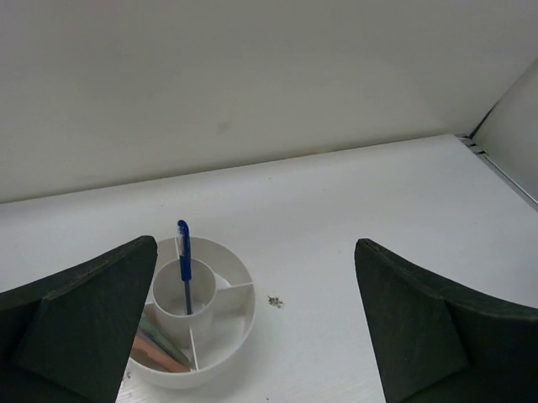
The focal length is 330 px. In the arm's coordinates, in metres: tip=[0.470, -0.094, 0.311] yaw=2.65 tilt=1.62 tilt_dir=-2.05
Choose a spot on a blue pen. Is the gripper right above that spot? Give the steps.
Blue pen: at (181, 226)
Going straight down, the gripper lands at: (211, 395)
Error right in the picture ≈ -0.051 m
Error up in the picture ≈ 0.101 m
Picture right, in the arm's axes = (cos(yaw), sin(yaw)) = (cos(2.65), sin(2.65)) = (-0.882, 0.472)
Picture up, in the arm's axes = (-sin(yaw), cos(yaw)) = (-0.472, -0.882)
Move = error right · picture right + error up · picture up = -0.051 · (-0.882, 0.472) + 0.101 · (-0.472, -0.882) = (-0.003, -0.113) m
New position = tip + move = (0.470, -0.094) + (-0.003, -0.113) = (0.467, -0.207) m
Length of the move = √((-0.003)² + (-0.113)²) = 0.113 m
Lined up (within 0.02 m)? 0.113 ≥ 0.02, so no
